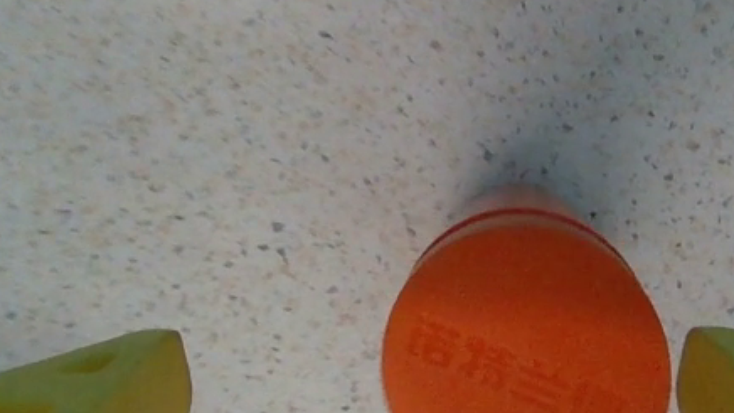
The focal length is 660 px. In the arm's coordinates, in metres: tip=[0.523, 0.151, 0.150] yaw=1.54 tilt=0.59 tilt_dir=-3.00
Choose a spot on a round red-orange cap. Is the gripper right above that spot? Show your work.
Round red-orange cap: pixel (526, 354)
Going straight down, the gripper lands at: (445, 329)
Gap right in the image ≈ 0.013 m
Gap up in the image ≈ -0.004 m
Image right, in the arm's axes = (cos(yaw), sin(yaw)) = (cos(1.54), sin(1.54)) = (0.031, 1.000)
Image up, in the arm's axes = (-sin(yaw), cos(yaw)) = (-1.000, 0.031)
Move = gap right × image right + gap up × image up = 0.013 × (0.031, 1.000) + (-0.004) × (-1.000, 0.031) = (0.004, 0.013) m
Target = tip + move = (0.523, 0.151) + (0.004, 0.013) = (0.527, 0.164) m
Length of the move = √(0.004² + 0.013²) = 0.014 m
Lined up (within 0.02 m)? 0.014 < 0.02, so yes
